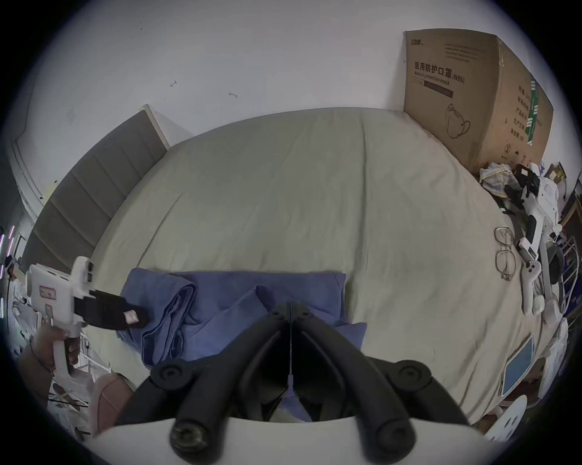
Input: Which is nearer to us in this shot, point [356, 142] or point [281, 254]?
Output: Point [281, 254]
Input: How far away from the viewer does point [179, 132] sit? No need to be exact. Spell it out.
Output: Eight hundred fifty-five millimetres
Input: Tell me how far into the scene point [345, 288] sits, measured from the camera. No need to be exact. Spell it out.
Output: Two hundred twenty millimetres
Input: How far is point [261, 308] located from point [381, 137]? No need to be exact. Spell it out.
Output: Five hundred eighty-seven millimetres
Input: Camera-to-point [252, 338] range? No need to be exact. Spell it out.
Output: Sixty-six millimetres
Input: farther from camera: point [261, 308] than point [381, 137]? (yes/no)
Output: No
